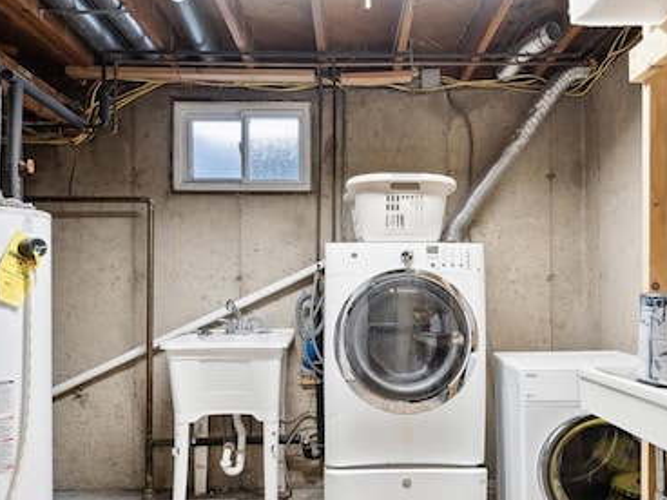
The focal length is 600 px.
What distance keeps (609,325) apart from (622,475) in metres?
0.96

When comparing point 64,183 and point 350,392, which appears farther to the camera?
point 64,183

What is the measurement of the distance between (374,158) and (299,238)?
0.64 metres

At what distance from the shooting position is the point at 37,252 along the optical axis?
2.27 metres

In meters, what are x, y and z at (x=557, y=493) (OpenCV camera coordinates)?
(0.84, 0.92, 2.15)

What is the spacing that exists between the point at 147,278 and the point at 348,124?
1450 millimetres

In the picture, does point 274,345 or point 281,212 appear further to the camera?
point 281,212

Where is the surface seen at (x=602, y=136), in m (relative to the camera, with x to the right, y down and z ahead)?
(1.43, -0.60, 3.16)

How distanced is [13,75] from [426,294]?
1.92 m

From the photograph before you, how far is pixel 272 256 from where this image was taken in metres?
3.49

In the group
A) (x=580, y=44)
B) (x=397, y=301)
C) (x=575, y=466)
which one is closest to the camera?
(x=575, y=466)

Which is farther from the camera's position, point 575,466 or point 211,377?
point 211,377

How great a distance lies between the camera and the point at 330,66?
10.9ft

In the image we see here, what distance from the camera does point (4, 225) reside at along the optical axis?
7.26ft

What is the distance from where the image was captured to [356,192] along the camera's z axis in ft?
9.07

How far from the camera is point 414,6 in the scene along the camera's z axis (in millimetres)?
2646

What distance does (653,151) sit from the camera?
4.24 ft

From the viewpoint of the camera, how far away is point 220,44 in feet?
11.0

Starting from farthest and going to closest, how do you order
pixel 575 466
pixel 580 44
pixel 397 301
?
1. pixel 580 44
2. pixel 397 301
3. pixel 575 466

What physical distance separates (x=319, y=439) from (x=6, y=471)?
4.75 feet

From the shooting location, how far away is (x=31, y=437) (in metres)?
2.25

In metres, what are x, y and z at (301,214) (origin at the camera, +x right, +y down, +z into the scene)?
(-0.18, -0.20, 3.50)

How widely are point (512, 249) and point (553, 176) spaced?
48 cm
